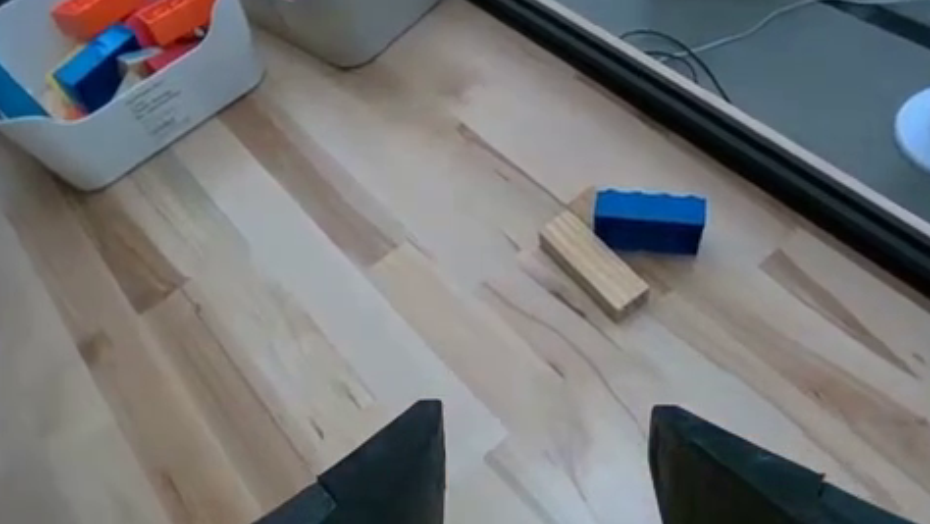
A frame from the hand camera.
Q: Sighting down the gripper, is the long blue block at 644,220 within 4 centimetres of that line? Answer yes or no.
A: No.
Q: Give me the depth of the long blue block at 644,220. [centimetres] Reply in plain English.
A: The camera sees the long blue block at 644,220 at a depth of 37.2 centimetres.
